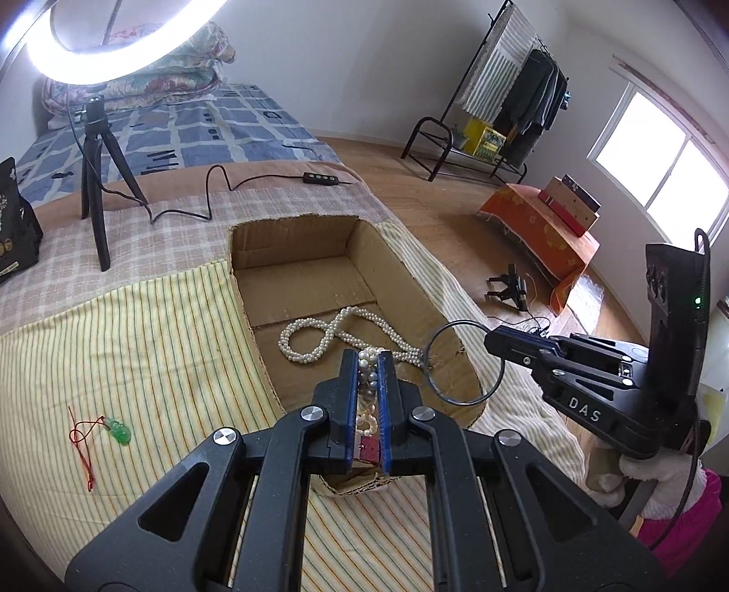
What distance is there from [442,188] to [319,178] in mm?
1410

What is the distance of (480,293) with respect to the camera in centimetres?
104.6

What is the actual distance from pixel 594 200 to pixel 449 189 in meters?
1.017

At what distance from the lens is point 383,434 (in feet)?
0.243

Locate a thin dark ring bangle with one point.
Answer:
(464, 364)

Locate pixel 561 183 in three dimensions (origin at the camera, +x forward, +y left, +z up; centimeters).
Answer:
(139.2, -125.6, 66.9)

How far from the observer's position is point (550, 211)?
56.07 inches

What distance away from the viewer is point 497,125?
6.247ft

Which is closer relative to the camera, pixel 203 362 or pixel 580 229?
pixel 203 362

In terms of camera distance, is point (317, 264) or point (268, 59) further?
point (268, 59)

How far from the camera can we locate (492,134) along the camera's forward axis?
1737 mm

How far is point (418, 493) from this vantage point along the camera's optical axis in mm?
199

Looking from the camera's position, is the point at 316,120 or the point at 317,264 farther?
the point at 316,120

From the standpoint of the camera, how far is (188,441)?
6.44 inches

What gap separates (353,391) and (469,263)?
1.184 metres

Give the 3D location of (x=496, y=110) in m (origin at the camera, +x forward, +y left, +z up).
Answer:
(1.623, -0.980, 1.321)

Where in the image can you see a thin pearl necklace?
(368, 364)

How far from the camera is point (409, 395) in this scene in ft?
0.297

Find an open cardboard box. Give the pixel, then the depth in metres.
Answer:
[364,248], 0.341 metres

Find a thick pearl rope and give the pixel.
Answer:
(328, 334)

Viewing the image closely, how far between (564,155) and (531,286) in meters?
2.013
